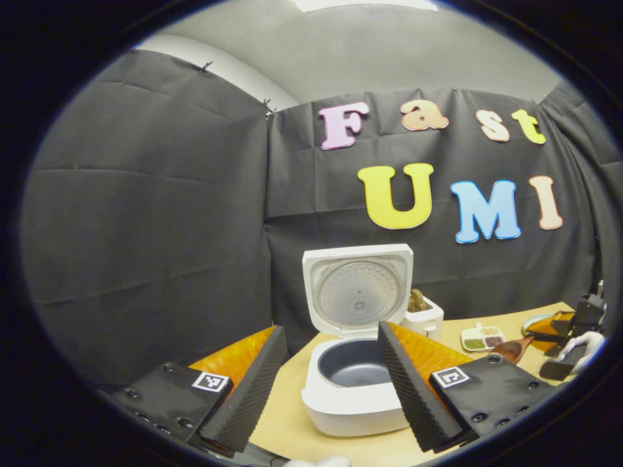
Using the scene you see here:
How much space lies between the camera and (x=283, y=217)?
1.129 meters

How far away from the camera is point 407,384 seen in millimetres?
66

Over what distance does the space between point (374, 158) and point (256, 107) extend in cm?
95.3

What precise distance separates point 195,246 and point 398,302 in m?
0.768

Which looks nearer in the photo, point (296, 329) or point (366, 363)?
point (366, 363)

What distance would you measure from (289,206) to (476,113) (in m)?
1.298

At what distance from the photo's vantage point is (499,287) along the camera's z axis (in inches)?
25.65

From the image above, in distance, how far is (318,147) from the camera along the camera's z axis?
110.8 centimetres

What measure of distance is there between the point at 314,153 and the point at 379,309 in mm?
993

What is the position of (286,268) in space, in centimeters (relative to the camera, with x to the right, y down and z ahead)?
(-13.7, 21.3, 110.5)

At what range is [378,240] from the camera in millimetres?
929

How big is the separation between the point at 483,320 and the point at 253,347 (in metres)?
0.992

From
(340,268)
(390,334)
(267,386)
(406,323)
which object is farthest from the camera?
(406,323)

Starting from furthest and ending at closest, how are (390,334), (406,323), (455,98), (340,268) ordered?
(455,98), (406,323), (340,268), (390,334)

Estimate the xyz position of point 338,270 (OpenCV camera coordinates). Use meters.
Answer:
(0.061, 0.095, 0.462)

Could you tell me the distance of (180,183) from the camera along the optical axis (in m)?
0.711

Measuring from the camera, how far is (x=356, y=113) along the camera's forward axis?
102.0 cm

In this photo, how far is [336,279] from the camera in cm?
46.9

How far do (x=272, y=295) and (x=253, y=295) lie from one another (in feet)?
0.600

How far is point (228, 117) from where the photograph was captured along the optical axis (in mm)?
942

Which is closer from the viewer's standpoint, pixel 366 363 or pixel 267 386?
pixel 267 386

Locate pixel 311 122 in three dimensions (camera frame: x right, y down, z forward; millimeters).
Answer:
(-12, -807, 1150)

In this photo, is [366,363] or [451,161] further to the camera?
[451,161]
